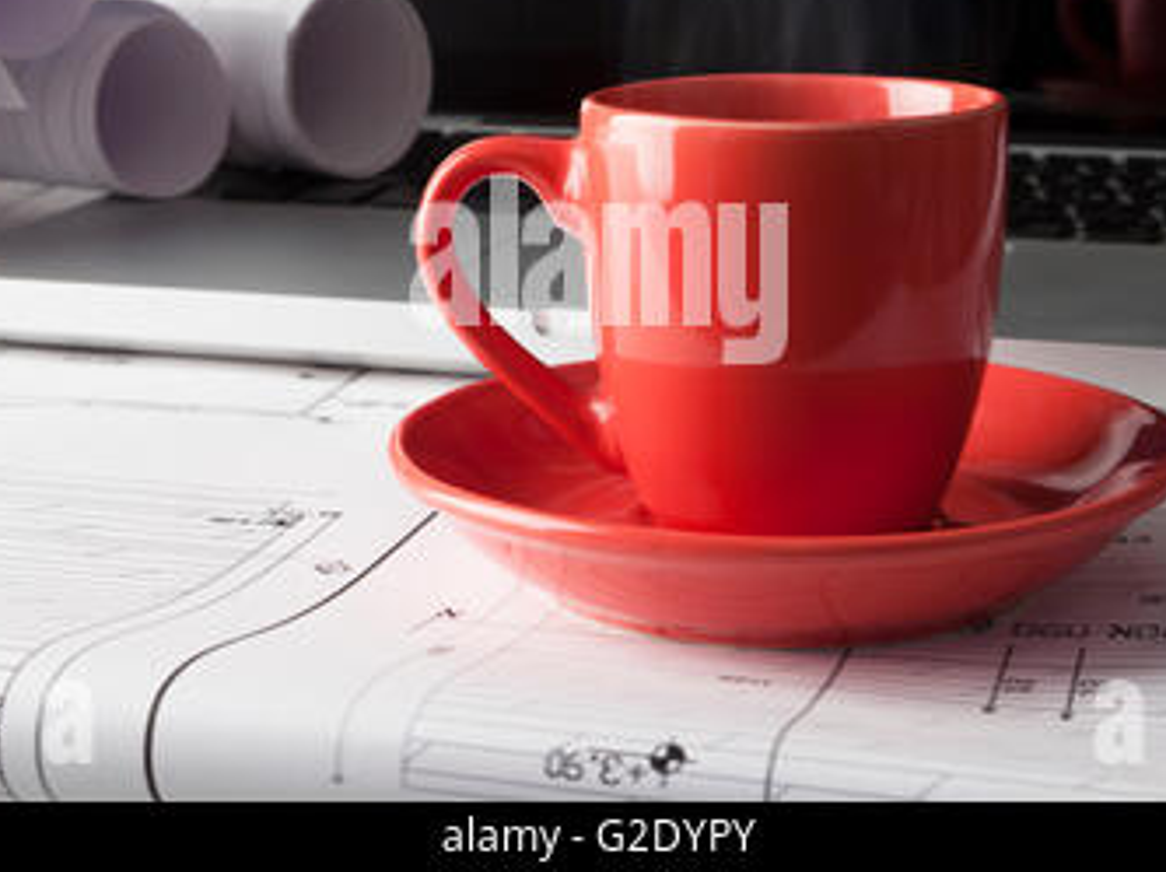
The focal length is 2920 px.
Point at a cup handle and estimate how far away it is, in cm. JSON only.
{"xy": [470, 309], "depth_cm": 45.1}
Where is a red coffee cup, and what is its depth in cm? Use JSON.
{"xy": [761, 292], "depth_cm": 42.7}
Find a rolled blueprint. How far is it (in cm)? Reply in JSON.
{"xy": [306, 61], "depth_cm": 72.5}
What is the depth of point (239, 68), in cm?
70.5
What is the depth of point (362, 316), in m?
0.567
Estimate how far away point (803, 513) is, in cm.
44.1
